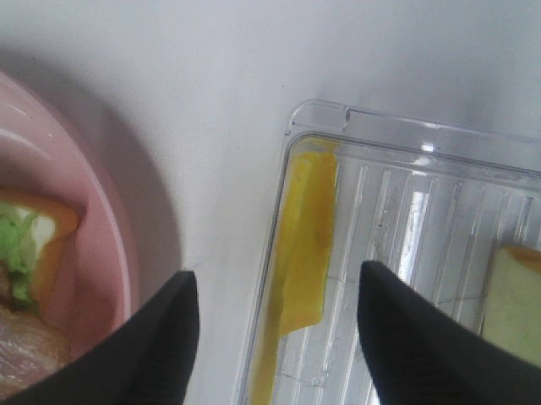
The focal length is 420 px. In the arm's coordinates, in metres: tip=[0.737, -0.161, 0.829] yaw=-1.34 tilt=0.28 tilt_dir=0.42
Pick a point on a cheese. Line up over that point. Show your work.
Cheese: pixel (303, 245)
Where the gripper would land: (273, 276)
Error right in the image ~ 0.012 m
Error up in the image ~ 0.002 m
Image right, in the arm's axes = (cos(yaw), sin(yaw)) = (cos(-1.34), sin(-1.34)) = (0.229, -0.973)
Image up, in the arm's axes = (-sin(yaw), cos(yaw)) = (0.973, 0.229)
Move = error right * image right + error up * image up = 0.012 * (0.229, -0.973) + 0.002 * (0.973, 0.229) = (0.005, -0.011) m
New position = tip + move = (0.737, -0.161) + (0.005, -0.011) = (0.742, -0.172) m
Distance to move = sqrt(0.005**2 + (-0.011)**2) = 0.012 m
Already lined up (within 0.02 m)? 0.012 < 0.02, so yes
